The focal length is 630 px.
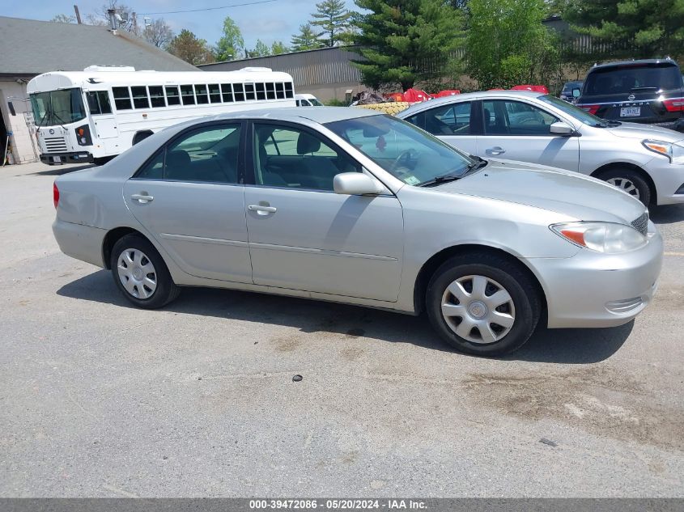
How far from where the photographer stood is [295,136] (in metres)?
4.72

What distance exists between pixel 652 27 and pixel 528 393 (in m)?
27.0

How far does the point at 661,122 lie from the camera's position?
368 inches

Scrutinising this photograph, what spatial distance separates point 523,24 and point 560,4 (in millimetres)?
12740

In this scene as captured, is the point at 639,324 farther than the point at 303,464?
Yes

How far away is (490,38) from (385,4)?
313 inches

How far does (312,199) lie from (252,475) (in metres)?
2.04

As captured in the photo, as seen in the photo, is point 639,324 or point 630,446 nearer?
point 630,446

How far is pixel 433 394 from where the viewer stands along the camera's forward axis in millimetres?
3727

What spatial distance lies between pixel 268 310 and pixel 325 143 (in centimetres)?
159

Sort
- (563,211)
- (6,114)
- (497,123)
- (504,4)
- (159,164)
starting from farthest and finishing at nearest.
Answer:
1. (504,4)
2. (6,114)
3. (497,123)
4. (159,164)
5. (563,211)

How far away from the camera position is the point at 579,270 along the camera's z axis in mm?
3746

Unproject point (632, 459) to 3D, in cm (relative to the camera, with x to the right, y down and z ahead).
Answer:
(137, 96, 299)

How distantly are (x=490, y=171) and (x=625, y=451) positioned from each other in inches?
93.9

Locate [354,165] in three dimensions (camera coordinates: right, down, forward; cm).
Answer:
(8, -63, 440)

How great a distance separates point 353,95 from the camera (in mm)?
41531

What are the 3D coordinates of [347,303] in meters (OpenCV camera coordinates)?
(0.04, 0.35, 4.62)

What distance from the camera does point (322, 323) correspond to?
4.96m

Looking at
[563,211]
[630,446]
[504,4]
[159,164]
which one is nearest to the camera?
[630,446]

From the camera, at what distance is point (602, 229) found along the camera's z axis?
384 cm

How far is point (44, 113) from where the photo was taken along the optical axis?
18047 millimetres

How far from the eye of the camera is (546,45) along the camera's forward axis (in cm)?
3008

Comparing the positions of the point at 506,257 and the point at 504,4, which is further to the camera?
the point at 504,4
